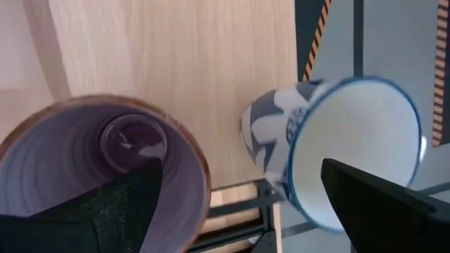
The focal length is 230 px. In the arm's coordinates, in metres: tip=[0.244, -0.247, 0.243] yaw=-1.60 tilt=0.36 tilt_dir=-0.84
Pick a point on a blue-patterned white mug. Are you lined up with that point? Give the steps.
Blue-patterned white mug: at (337, 152)
Where the gripper would land: (205, 136)
Offset right in the image ≈ 0.053 m
Offset up in the image ≈ 0.005 m, ignoring height (the point only appears below the landing spot because of the viewpoint)
Image right, in the arm's axes = (cos(yaw), sin(yaw)) = (cos(-1.60), sin(-1.60)) = (-0.029, -1.000)
Image up, in the arm's axes = (-sin(yaw), cos(yaw)) = (1.000, -0.029)
Move = offset right * image right + offset up * image up = 0.053 * (-0.029, -1.000) + 0.005 * (1.000, -0.029) = (0.003, -0.053) m
New position = tip + move = (0.244, -0.247) + (0.003, -0.053) = (0.247, -0.300) m
Length of the move = sqrt(0.003^2 + (-0.053)^2) = 0.053 m
Lined up (within 0.02 m)? 0.053 >= 0.02, so no
